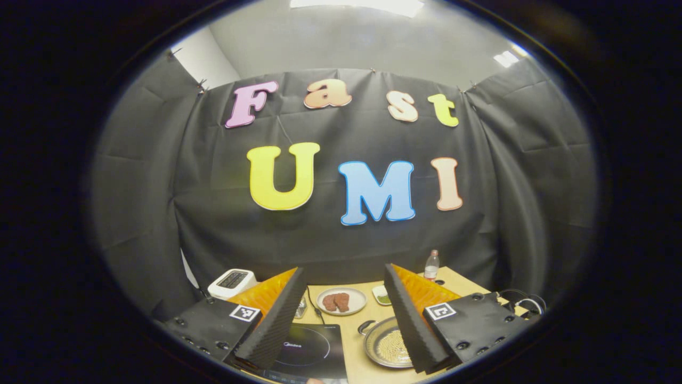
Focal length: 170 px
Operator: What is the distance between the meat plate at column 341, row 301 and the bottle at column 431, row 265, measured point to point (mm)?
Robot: 444 millimetres
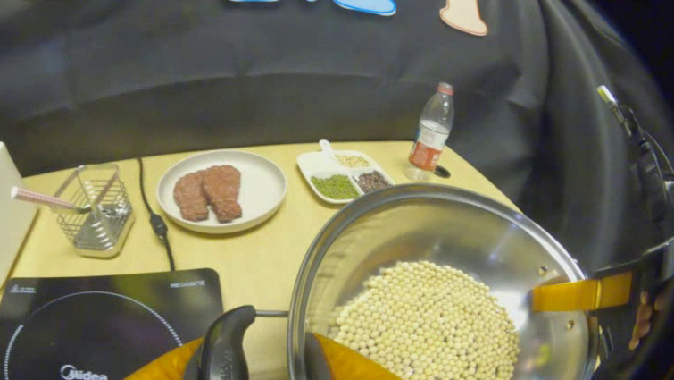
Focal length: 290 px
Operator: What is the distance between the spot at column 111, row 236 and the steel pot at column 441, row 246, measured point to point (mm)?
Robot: 385 millimetres
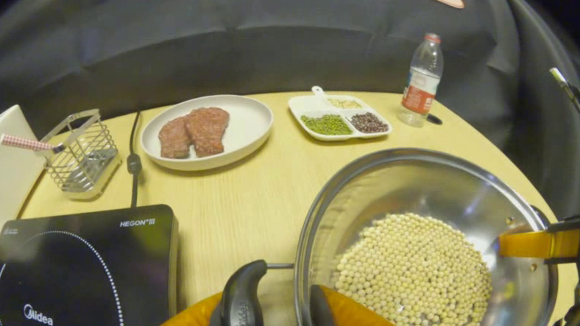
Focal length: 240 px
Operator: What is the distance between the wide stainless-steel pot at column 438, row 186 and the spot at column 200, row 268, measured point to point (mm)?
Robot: 265 millimetres
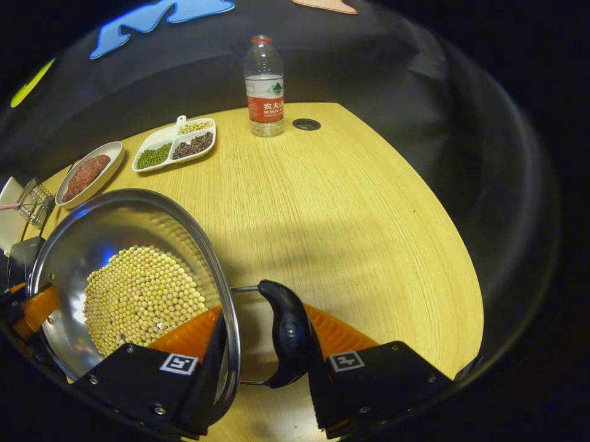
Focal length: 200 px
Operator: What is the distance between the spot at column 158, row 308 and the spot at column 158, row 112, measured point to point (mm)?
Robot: 485 millimetres
